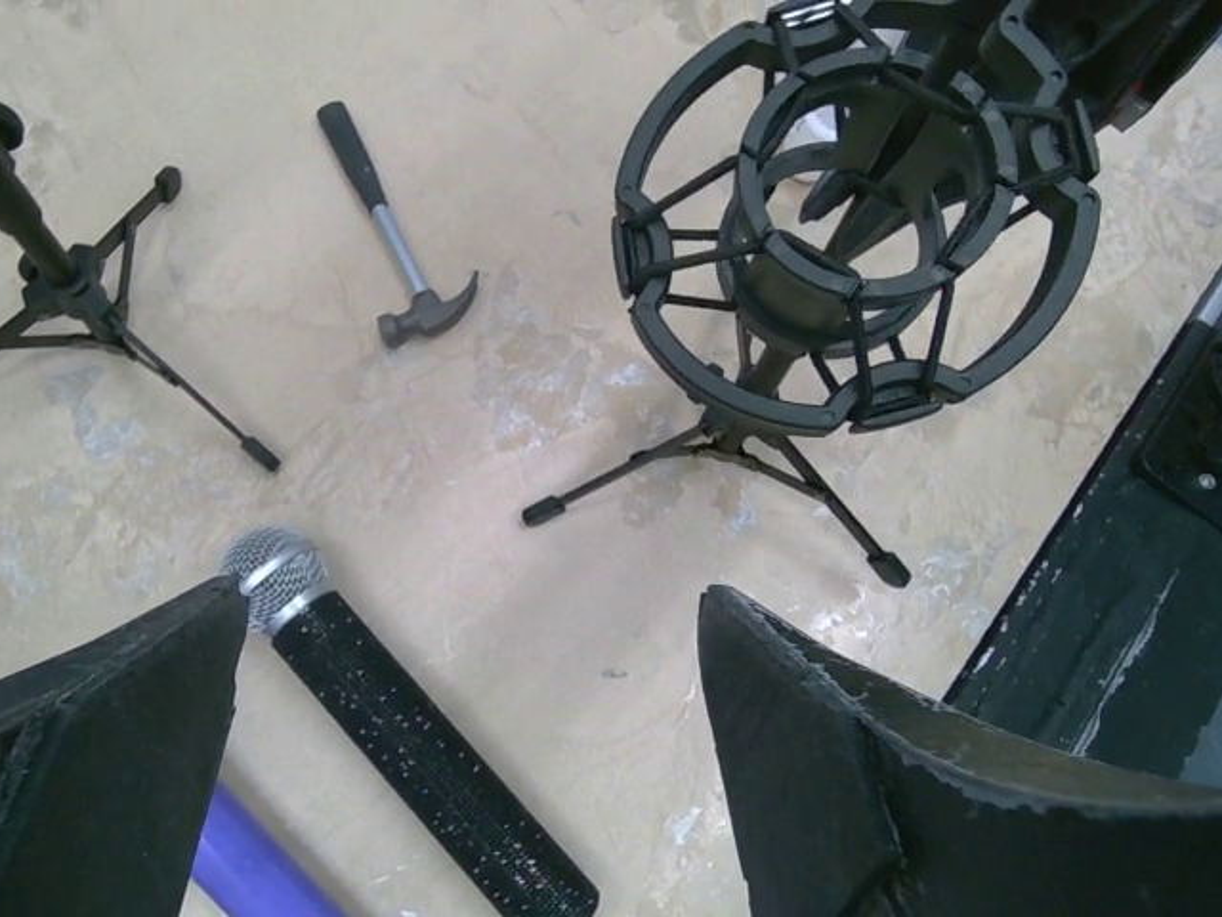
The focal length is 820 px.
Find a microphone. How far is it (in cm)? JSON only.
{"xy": [518, 868], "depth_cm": 35.4}
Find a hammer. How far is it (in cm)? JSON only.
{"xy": [434, 314], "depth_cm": 45.5}
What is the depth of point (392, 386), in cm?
45.4
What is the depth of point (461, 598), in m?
0.421
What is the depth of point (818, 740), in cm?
9.2
